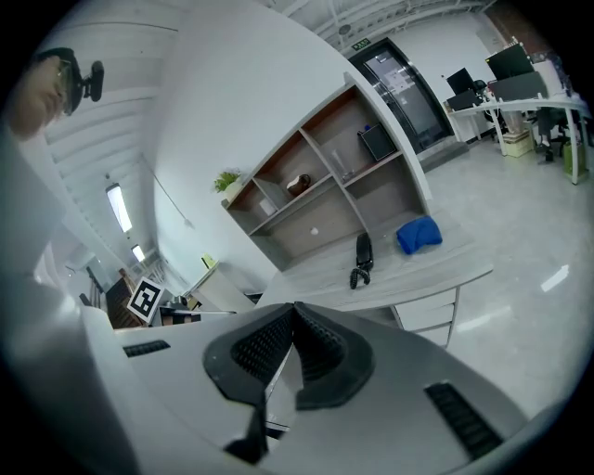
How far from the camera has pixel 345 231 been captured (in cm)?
75.7

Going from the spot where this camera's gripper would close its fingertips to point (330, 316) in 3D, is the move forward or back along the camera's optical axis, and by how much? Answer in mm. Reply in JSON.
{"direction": "back", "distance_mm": 24}

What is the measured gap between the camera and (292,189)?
631mm

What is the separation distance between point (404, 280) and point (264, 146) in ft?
2.79

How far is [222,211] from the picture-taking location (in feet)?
3.63

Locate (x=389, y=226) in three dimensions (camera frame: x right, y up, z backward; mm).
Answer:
(415, 42, -571)

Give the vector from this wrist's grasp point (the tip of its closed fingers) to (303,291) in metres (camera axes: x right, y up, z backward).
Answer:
(0.031, -0.201, -0.506)

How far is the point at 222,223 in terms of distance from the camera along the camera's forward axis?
3.907 ft

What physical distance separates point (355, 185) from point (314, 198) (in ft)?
0.69

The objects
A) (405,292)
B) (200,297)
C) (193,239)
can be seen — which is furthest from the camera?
(193,239)

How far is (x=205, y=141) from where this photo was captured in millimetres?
770

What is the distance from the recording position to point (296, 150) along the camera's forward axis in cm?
61.1

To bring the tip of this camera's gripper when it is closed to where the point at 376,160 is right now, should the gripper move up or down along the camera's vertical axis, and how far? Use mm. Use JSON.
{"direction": "up", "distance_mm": 337}

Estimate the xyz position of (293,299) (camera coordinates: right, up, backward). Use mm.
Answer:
(-19, -290, -611)

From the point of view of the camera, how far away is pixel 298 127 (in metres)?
0.44

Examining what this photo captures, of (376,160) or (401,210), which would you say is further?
(401,210)

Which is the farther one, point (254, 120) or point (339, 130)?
point (254, 120)

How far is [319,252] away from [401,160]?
61.1 cm

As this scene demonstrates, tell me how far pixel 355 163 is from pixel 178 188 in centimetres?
166.8

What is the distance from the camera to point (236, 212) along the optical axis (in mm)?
847

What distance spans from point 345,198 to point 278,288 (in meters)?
0.61

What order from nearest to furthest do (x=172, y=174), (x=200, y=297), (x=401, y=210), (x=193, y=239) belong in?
1. (x=401, y=210)
2. (x=172, y=174)
3. (x=200, y=297)
4. (x=193, y=239)

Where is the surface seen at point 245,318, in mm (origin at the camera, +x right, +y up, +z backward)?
(-33, -52, -78)

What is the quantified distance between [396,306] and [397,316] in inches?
2.66

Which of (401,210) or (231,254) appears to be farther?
(231,254)

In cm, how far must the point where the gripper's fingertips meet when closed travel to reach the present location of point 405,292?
36.9

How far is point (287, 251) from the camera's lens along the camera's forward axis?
100.1 cm
